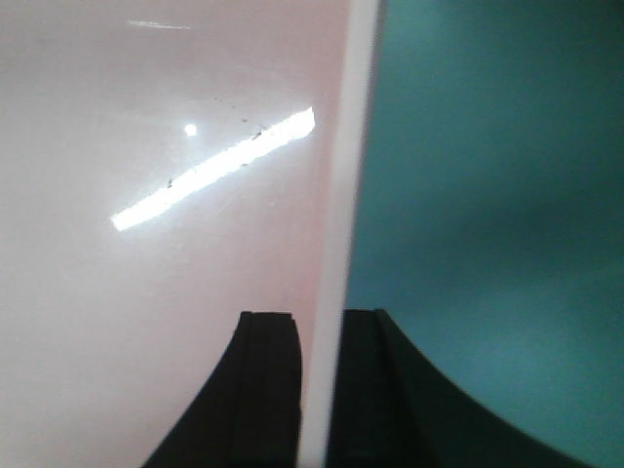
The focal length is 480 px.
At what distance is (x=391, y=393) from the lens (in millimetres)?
84

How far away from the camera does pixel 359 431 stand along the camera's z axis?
76 millimetres

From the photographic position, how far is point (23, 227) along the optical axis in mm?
206

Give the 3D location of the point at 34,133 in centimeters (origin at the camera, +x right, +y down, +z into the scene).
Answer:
(-11.5, -3.5, 20.4)

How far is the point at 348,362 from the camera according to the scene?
0.306 feet

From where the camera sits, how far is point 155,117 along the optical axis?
7.92 inches

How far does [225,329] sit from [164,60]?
0.112 metres

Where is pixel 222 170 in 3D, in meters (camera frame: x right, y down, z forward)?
(-0.036, -0.019, 0.199)

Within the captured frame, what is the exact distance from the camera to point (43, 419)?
0.195 m

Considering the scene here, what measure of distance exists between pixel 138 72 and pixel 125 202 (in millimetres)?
54

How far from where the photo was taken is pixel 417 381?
0.083 metres

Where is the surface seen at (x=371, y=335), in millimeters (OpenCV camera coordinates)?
(13, 25, 101)

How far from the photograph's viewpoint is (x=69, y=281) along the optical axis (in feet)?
0.689

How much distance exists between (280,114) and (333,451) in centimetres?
14.7

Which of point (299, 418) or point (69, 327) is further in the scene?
point (69, 327)

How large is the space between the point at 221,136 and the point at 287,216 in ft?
0.141

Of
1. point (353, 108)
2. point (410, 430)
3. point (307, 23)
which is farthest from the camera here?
point (307, 23)

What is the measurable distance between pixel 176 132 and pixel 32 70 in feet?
0.209

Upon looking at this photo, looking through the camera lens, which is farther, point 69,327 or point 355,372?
point 69,327

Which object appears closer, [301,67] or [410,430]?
[410,430]

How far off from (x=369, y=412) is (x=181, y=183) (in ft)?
0.470

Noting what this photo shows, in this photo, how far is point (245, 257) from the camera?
19.8cm

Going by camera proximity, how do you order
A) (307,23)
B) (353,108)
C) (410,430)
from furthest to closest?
(307,23)
(353,108)
(410,430)
